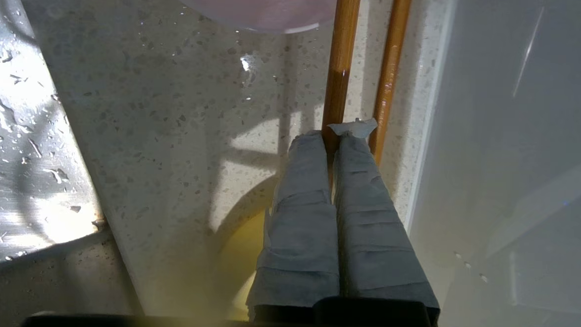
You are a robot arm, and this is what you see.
Compute the depth of pixel (196, 189) in camera coordinates. In cm, please. Number only. 17.3
depth of pixel (245, 95)
In cm, please. Number only. 16.4
Calculate the distance from pixel (123, 117) to pixel (233, 244). In cm, please. Number only. 9.5
